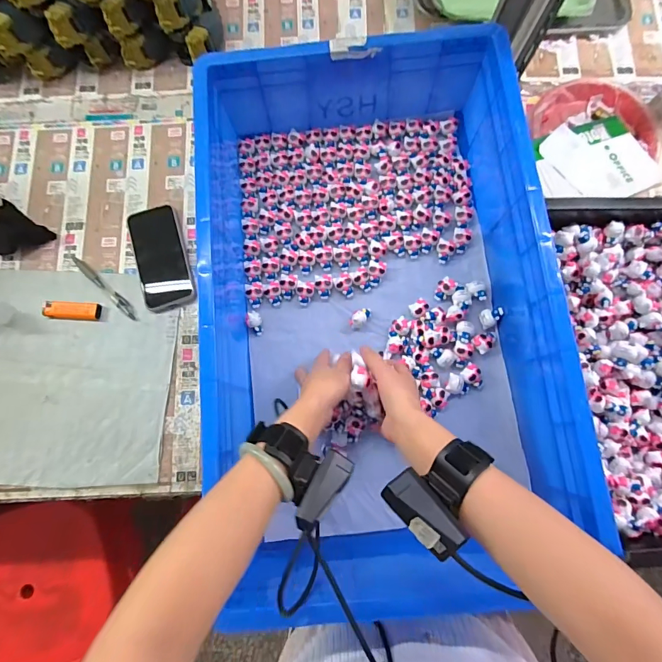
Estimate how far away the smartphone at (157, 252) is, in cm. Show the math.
Edge pixels: (149, 209), (173, 308)
Real size parallel to the image plane ≈ 15.7 cm
Size in the image = sqrt((173 - 149)^2 + (308 - 209)^2) = 102 px
Focal length ≈ 390 px
Distance = focal length * real size / size in the image = 390 * 15.7 / 102 = 60.0 cm
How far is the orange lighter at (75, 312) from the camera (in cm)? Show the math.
Edge pixels: (42, 309), (101, 312)
Real size parallel to the image plane ≈ 8.8 cm
Size in the image = sqrt((101 - 42)^2 + (312 - 309)^2) = 59 px
Distance = focal length * real size / size in the image = 390 * 8.8 / 59 = 58.2 cm
